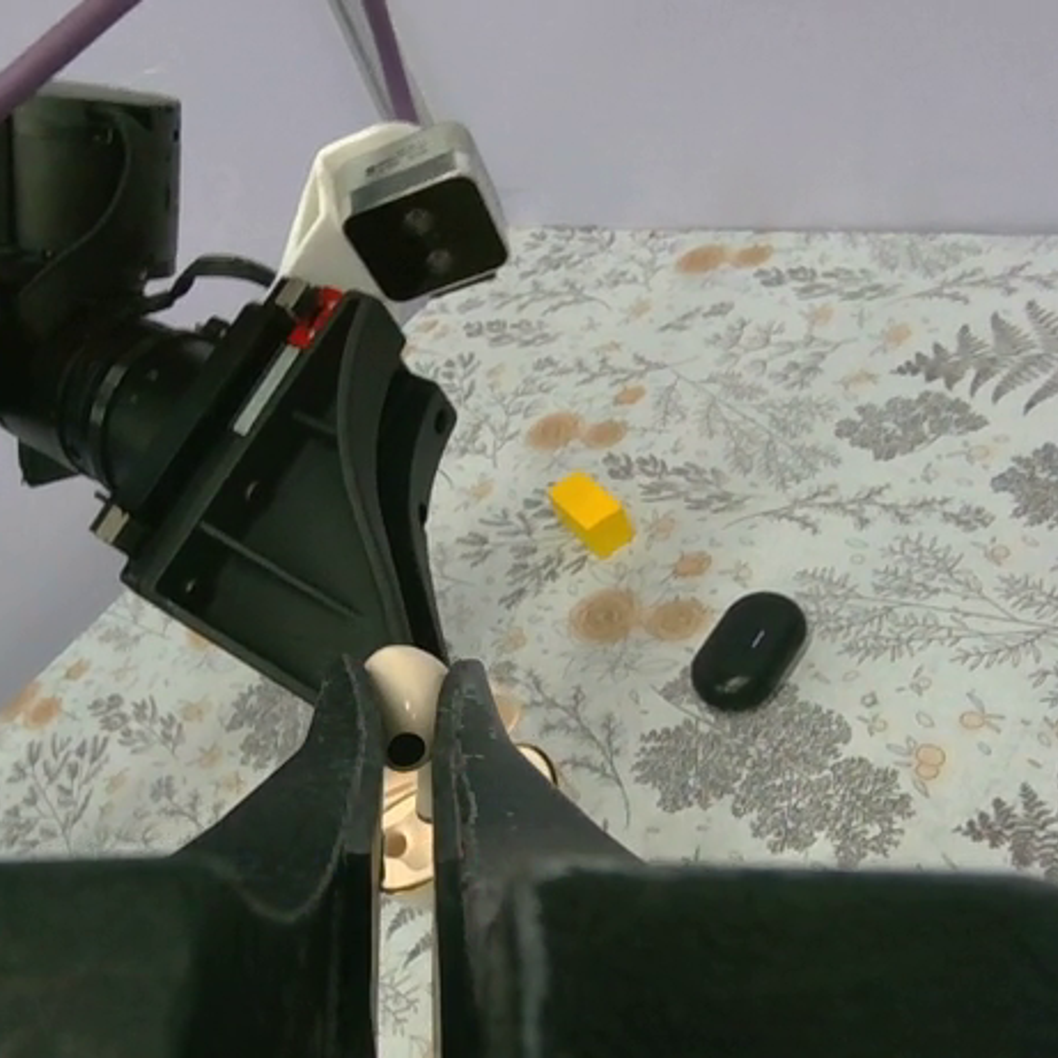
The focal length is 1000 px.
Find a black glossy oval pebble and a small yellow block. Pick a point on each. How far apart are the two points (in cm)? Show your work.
Black glossy oval pebble: at (747, 655), depth ≈ 45.5 cm
Small yellow block: at (590, 515), depth ≈ 57.0 cm
Gap in the image plane ≈ 8.7 cm
Depth gap = 57.0 - 45.5 = 11.5 cm
Total distance = √(gap in the image plane² + depth gap²) = √(8.7² + 11.5²) = 14.4 cm
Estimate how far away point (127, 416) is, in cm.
28.5
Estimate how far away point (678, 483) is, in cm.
59.0
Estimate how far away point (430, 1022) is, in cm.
5.3
